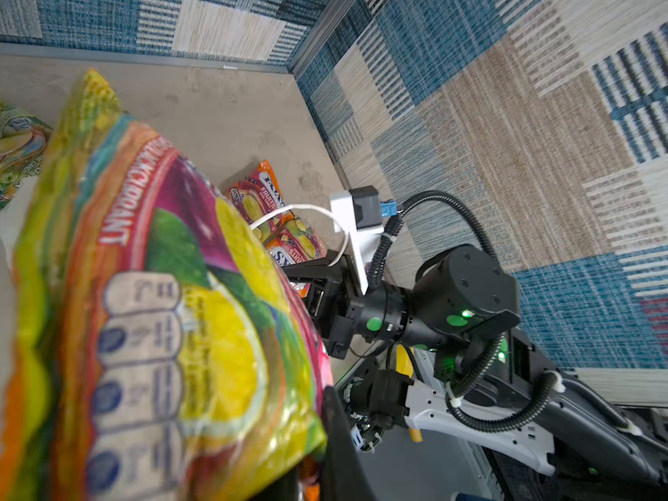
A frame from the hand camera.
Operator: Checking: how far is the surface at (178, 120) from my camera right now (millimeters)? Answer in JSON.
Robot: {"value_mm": 519}
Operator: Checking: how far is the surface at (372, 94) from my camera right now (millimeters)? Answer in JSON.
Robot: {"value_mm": 705}
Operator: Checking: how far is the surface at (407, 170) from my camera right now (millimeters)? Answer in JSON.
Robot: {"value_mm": 714}
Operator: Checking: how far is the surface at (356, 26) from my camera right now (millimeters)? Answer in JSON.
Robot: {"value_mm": 673}
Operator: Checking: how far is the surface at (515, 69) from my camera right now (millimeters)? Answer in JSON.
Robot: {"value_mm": 524}
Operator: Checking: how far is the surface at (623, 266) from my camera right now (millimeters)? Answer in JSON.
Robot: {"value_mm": 531}
